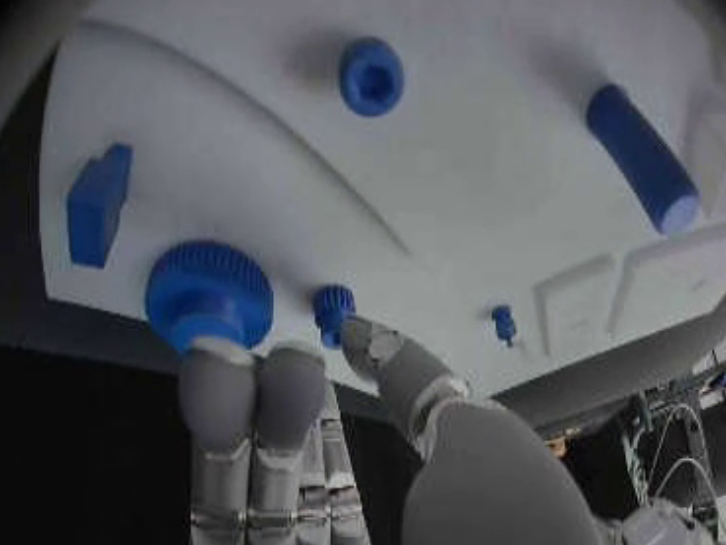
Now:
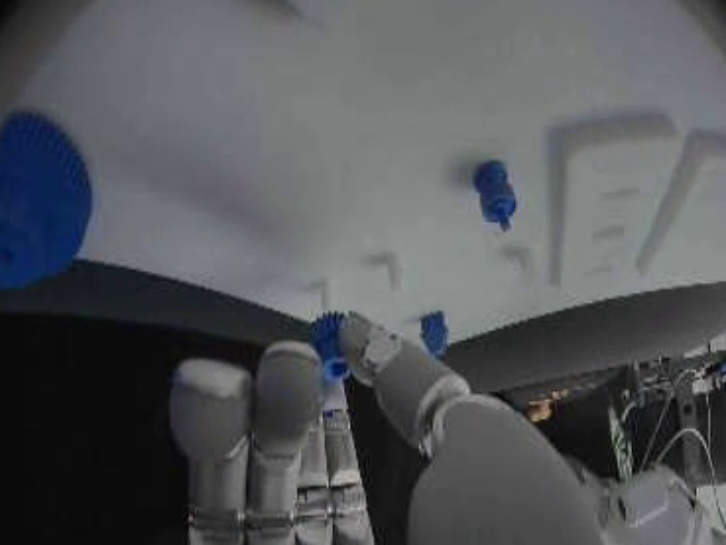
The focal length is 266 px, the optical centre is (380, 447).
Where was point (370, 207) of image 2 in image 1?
[429, 333]
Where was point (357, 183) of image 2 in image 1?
[423, 322]
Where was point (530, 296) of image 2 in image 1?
[530, 365]
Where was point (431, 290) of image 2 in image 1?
[461, 372]
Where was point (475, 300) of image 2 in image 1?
[490, 374]
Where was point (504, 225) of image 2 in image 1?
[508, 343]
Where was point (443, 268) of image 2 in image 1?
[469, 359]
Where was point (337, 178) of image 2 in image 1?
[413, 320]
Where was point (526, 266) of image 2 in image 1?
[524, 349]
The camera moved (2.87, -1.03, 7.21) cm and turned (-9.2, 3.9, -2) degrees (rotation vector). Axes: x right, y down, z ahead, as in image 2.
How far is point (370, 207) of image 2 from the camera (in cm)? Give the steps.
Same point in image 1: (429, 333)
Lens distortion: too large to triangulate
Depth ≈ 9.3 cm
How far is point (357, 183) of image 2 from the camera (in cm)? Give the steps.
Same point in image 1: (423, 322)
Lens distortion: too large to triangulate
Depth ≈ 8.1 cm
